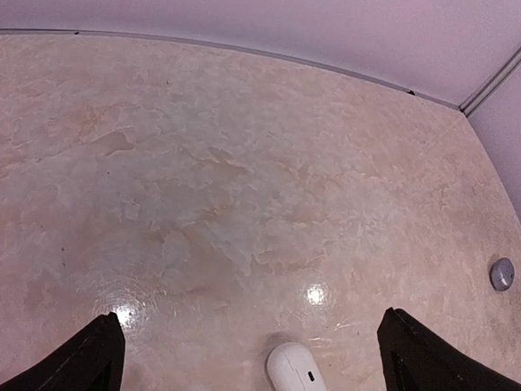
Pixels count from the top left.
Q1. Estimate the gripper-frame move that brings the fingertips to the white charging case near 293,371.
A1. right: 3.6 cm; down: 14.1 cm; forward: 6.2 cm

